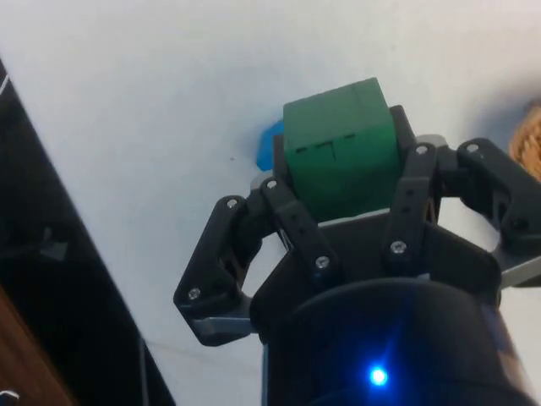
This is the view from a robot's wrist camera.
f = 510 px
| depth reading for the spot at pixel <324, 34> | 399 mm |
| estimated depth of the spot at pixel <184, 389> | 717 mm |
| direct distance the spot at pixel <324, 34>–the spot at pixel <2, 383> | 682 mm |
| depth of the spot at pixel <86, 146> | 489 mm |
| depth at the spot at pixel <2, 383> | 755 mm |
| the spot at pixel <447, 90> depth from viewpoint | 414 mm |
